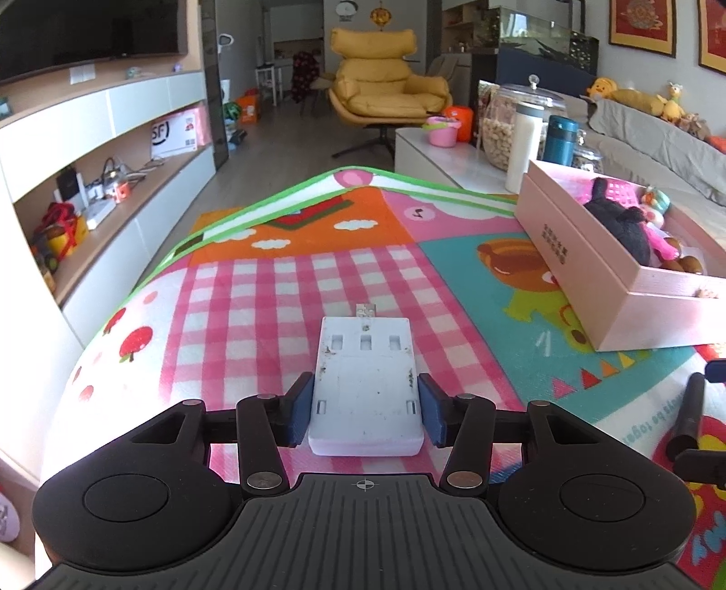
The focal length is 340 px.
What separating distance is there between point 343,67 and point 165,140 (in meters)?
1.297

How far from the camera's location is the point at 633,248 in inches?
7.25

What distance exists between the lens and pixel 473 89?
216.9cm

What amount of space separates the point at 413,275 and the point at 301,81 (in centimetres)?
410.5

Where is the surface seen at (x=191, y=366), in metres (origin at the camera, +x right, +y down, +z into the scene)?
(-0.096, 0.038, 0.171)

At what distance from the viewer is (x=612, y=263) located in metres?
0.170

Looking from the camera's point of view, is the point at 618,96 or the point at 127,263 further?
the point at 618,96

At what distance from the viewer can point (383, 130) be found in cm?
211.8

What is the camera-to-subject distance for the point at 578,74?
1.764 meters

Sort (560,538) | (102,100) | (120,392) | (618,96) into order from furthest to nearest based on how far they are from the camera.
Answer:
(618,96), (102,100), (120,392), (560,538)

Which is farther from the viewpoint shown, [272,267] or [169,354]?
[272,267]

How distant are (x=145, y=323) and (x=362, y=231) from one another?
0.197 m

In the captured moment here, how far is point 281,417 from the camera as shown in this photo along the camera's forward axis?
0.308 feet

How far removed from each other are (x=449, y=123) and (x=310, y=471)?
1.109m

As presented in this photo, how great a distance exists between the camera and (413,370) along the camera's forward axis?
145 mm

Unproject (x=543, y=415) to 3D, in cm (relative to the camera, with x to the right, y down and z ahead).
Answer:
(5.1, 3.3, 8.2)

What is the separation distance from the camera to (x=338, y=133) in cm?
276.0
